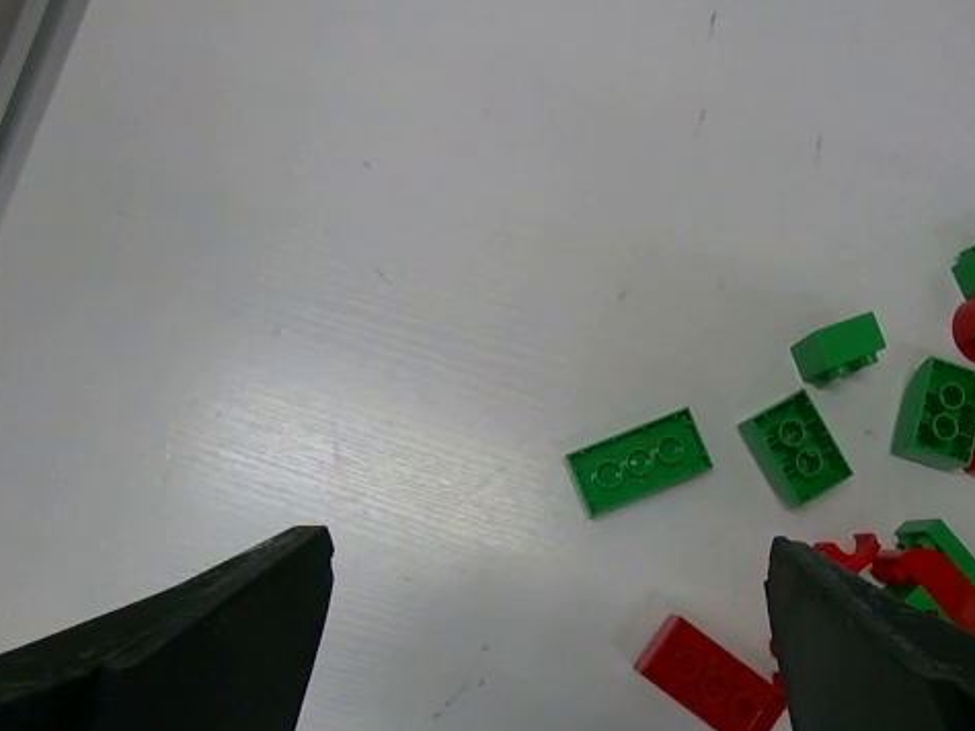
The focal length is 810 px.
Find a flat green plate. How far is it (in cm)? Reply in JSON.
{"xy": [639, 460], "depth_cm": 38.2}
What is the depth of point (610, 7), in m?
0.417
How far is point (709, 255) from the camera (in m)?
0.406
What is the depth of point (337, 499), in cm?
37.0
